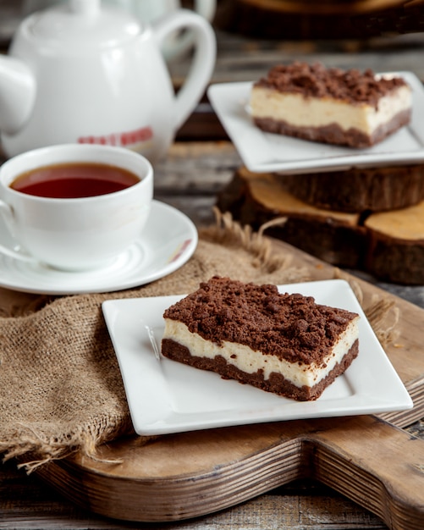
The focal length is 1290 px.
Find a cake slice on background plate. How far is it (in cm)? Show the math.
Pixel: (331, 104)
Edge pixels: (251, 99), (410, 109)
Apparent size = √((410 - 251)² + (109 - 99)²) = 159 px
Physical size ≈ 11.2 cm
Distance = focal length · physical size / apparent size = 1290 · 11.2 / 159 = 90.9 cm
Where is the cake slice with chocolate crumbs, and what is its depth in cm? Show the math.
Pixel: (261, 337)
Edge pixels: (163, 317), (356, 354)
Apparent size = √((356 - 163)² + (354 - 317)²) = 197 px
Physical size ≈ 10.0 cm
Distance = focal length · physical size / apparent size = 1290 · 10.0 / 197 = 65.5 cm
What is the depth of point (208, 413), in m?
0.626
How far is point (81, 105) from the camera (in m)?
0.876
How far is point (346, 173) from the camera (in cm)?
86.8
